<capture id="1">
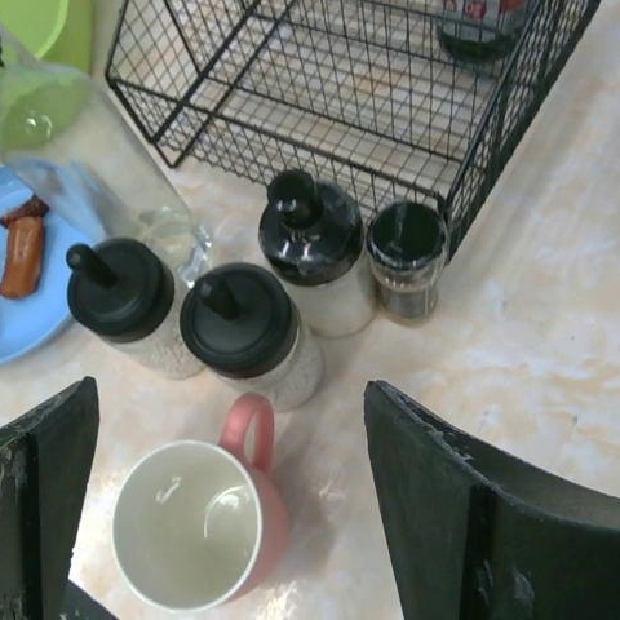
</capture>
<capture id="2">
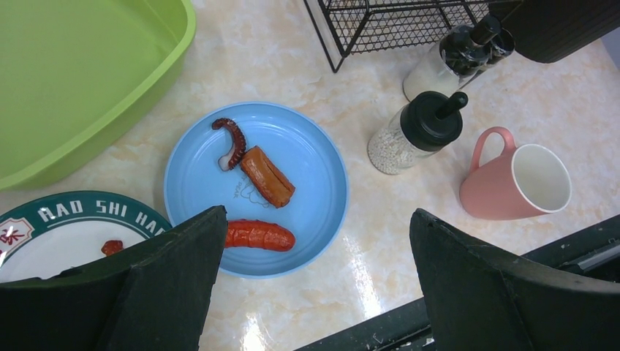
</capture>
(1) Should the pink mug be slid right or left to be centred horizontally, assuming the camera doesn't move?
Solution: Left.
